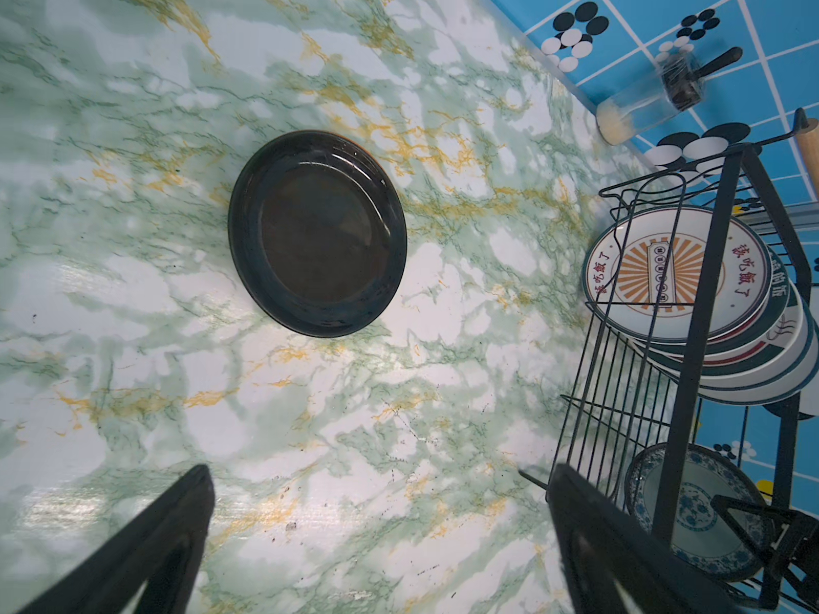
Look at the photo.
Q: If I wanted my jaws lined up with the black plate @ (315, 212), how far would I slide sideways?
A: Roughly 4.8 centimeters to the left.
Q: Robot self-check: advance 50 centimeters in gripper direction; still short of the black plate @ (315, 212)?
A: No.
